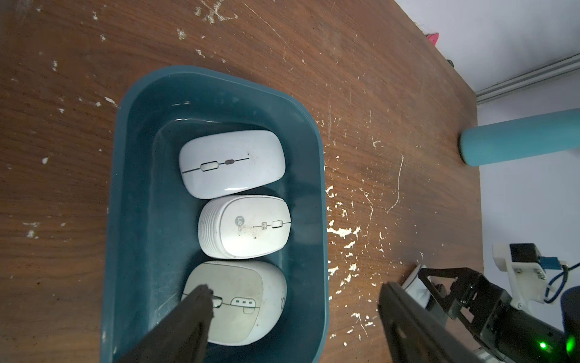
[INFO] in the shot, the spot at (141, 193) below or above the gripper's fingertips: above
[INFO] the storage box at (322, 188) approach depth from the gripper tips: 11.5 cm
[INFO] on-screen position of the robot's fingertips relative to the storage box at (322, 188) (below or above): below
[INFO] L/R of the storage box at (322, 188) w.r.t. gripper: right
